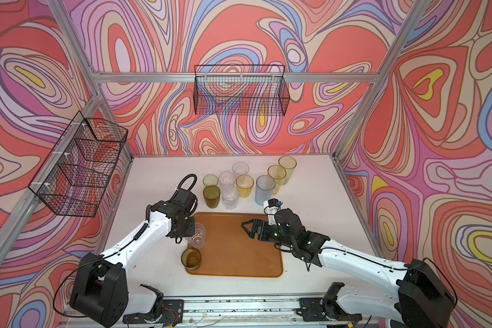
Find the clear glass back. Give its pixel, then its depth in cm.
(239, 168), 112.5 cm
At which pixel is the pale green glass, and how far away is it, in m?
(208, 180), 1.038 m
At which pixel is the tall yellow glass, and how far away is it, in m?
(278, 173), 1.043 m
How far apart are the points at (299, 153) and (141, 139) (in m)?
0.89
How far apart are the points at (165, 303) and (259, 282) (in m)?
0.34
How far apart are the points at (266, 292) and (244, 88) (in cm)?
83.9
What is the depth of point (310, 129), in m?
1.15
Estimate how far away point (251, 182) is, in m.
1.01
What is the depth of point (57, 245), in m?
0.74
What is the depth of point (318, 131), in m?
1.16
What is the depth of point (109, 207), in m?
1.07
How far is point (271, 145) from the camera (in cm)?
122.4
